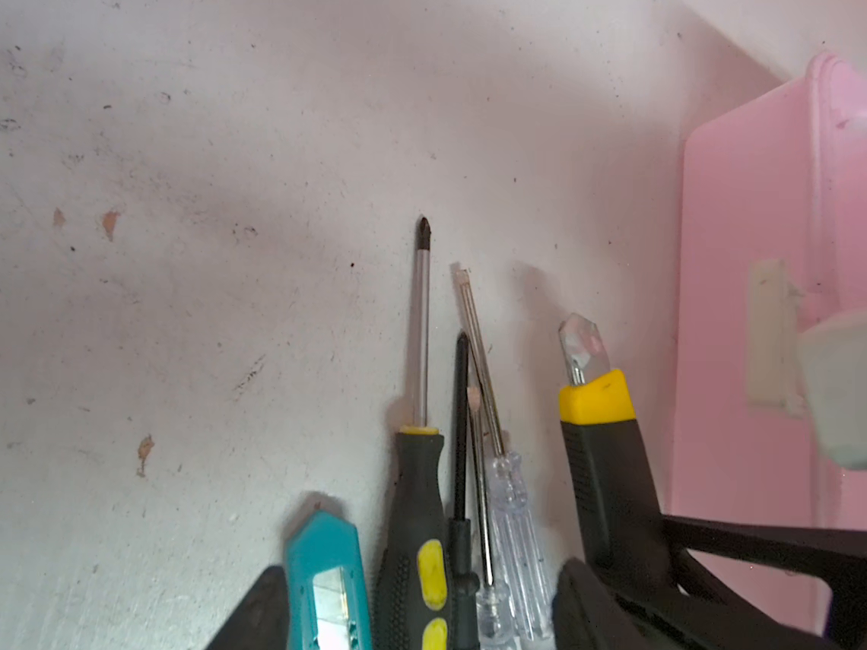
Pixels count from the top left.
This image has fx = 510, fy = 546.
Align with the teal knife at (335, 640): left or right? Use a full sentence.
With respect to the fingers, the teal knife at (335, 640) is located on the left.
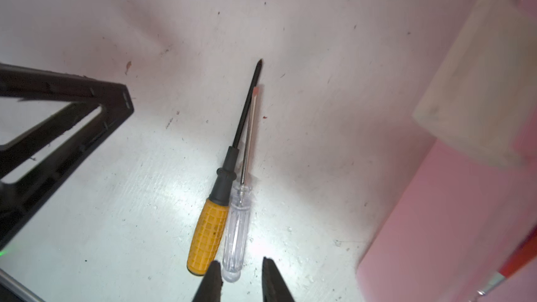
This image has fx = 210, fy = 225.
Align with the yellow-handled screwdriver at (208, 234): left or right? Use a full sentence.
With respect to the fingers, the yellow-handled screwdriver at (208, 234) is located on the left.
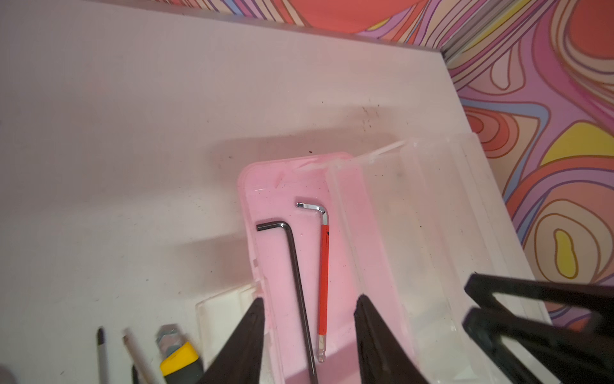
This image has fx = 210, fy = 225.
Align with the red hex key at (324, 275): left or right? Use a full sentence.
With respect to the fingers, the red hex key at (324, 275) is located on the right.
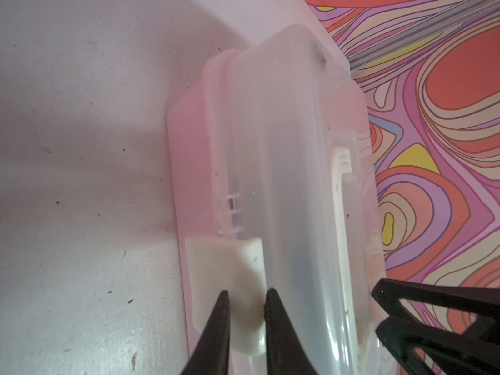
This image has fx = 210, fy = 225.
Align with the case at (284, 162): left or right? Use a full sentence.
With respect to the fingers, the case at (284, 162) is located on the right.
